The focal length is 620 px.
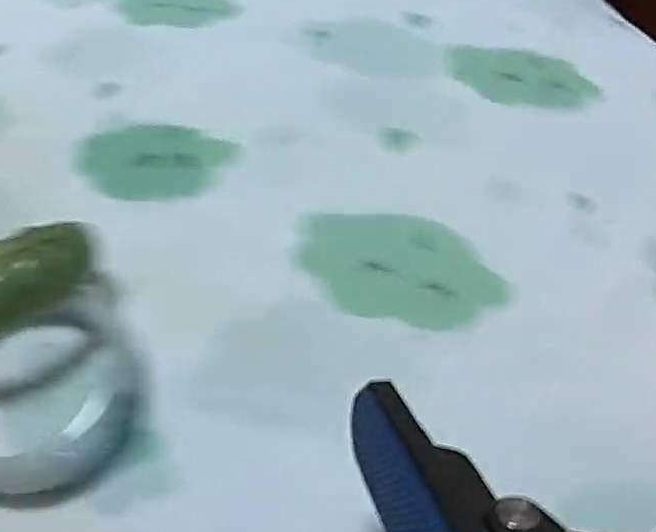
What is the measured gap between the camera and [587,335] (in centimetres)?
18.7

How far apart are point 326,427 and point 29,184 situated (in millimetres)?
156

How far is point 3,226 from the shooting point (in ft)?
0.71

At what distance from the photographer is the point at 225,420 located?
17.2 cm

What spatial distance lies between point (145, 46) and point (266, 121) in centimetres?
8.8

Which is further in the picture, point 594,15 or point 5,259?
point 594,15

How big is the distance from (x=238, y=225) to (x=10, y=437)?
4.14 inches

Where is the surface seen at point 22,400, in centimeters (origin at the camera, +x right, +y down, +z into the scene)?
(-9.3, 4.4, 17.3)

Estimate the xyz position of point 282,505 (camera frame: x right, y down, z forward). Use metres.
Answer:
(-0.010, 0.064, 0.157)

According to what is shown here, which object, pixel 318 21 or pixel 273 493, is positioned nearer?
pixel 273 493

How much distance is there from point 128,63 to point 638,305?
0.803ft

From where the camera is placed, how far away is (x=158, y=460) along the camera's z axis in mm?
163

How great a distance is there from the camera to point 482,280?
201mm

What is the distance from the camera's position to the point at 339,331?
190 mm

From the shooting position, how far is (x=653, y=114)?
0.812 feet

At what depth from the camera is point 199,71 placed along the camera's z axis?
0.885 ft

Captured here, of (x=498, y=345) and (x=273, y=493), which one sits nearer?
(x=273, y=493)
